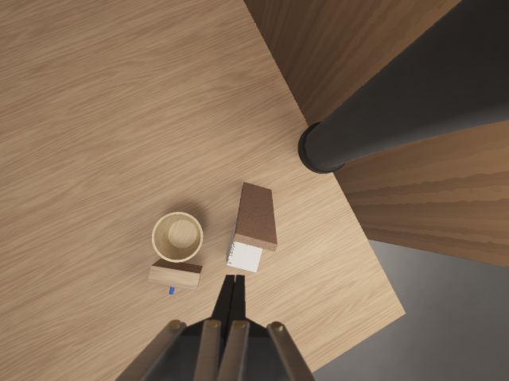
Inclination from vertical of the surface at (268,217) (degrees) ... 27
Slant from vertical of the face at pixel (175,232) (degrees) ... 90
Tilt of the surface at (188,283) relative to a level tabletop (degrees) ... 0
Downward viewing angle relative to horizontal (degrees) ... 82
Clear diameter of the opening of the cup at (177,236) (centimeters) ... 6.6
